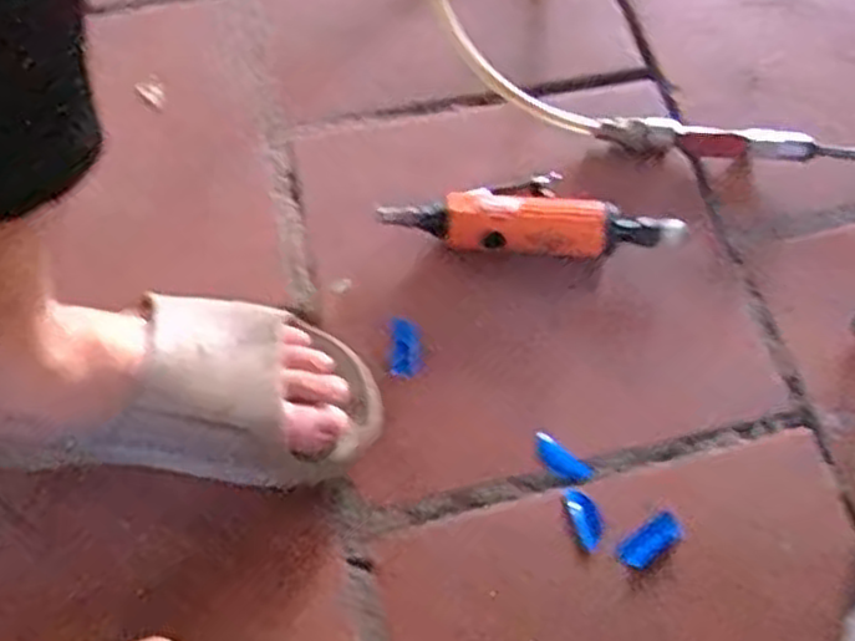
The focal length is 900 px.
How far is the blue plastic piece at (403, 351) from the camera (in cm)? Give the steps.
Edges: (404, 318), (404, 378)
Actual size ≈ 4.2 cm
Apparent size = 378 - 318 = 60 px
Distance = focal length · actual size / apparent size = 900 · 4.2 / 60 = 63.0 cm
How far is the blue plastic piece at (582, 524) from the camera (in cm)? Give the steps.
Edges: (571, 488), (594, 551)
Actual size ≈ 4.2 cm
Apparent size = √((594 - 571)² + (551 - 488)²) = 67 px
Distance = focal length · actual size / apparent size = 900 · 4.2 / 67 = 56.4 cm
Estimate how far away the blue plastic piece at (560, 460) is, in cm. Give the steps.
Edges: (534, 434), (591, 478)
Actual size ≈ 4.6 cm
Apparent size = √((591 - 534)² + (478 - 434)²) = 72 px
Distance = focal length · actual size / apparent size = 900 · 4.6 / 72 = 57.5 cm
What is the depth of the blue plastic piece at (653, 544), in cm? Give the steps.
Edges: (622, 564), (678, 519)
Actual size ≈ 4.5 cm
Apparent size = √((678 - 622)² + (564 - 519)²) = 72 px
Distance = focal length · actual size / apparent size = 900 · 4.5 / 72 = 56.2 cm
